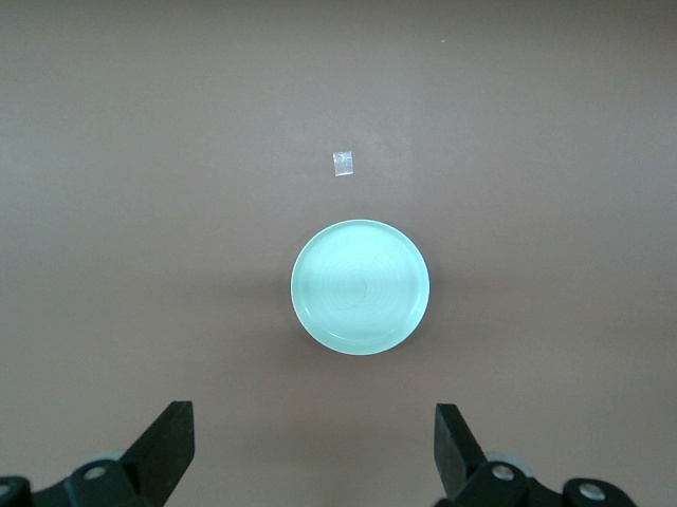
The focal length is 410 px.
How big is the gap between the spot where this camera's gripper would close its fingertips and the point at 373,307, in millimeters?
402

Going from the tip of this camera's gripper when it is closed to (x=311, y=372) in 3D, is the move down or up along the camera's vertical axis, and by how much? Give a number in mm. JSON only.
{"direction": "down", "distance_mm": 100}

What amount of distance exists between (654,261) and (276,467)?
1.974 feet

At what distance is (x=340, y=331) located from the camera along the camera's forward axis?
56.6 cm

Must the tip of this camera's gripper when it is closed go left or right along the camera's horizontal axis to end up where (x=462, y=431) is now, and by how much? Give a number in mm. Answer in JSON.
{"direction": "right", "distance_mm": 48}

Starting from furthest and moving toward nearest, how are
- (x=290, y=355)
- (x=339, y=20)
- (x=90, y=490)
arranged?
(x=290, y=355) → (x=339, y=20) → (x=90, y=490)

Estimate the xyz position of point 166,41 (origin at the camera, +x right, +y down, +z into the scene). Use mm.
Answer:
(-226, -279, 524)

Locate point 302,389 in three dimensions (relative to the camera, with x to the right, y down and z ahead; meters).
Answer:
(-0.057, 0.187, 0.583)

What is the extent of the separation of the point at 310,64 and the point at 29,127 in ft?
1.263

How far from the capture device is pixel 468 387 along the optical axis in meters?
0.576

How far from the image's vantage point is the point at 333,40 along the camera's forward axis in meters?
0.519

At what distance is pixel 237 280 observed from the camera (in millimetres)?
565

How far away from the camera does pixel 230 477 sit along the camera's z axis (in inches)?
23.78

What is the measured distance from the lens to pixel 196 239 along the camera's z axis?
558mm

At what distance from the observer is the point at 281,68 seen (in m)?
0.525

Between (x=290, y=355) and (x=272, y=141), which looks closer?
(x=272, y=141)

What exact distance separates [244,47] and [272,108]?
0.275 feet

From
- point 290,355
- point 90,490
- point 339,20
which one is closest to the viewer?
point 90,490

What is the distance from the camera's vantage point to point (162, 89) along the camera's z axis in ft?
1.746

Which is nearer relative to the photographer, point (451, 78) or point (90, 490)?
point (90, 490)

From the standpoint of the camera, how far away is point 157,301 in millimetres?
571

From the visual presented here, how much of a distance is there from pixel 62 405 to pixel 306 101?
1.830 ft

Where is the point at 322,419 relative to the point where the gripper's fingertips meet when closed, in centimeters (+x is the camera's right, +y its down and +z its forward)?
(-1.8, 17.1, 42.4)

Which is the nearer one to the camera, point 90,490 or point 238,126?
point 90,490

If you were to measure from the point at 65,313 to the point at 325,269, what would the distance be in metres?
0.376

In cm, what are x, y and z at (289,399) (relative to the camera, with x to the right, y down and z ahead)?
(-7.5, 20.3, 58.6)

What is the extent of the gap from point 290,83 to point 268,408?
448 mm
